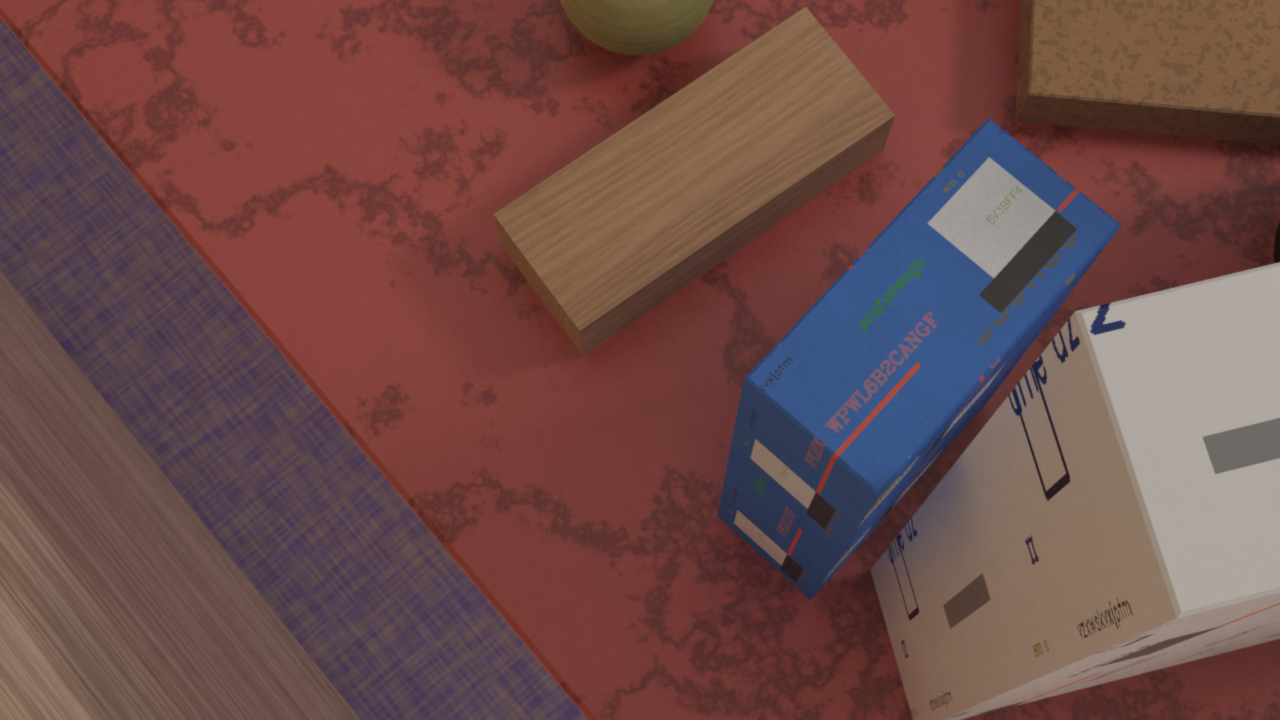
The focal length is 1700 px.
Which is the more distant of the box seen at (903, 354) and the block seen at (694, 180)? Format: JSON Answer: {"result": "block"}
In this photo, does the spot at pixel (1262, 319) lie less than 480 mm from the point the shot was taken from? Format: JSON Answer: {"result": true}
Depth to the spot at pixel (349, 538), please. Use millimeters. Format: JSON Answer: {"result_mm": 1291}
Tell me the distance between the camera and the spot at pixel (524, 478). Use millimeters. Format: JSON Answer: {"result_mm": 576}
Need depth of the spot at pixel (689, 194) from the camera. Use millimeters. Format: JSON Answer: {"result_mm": 570}
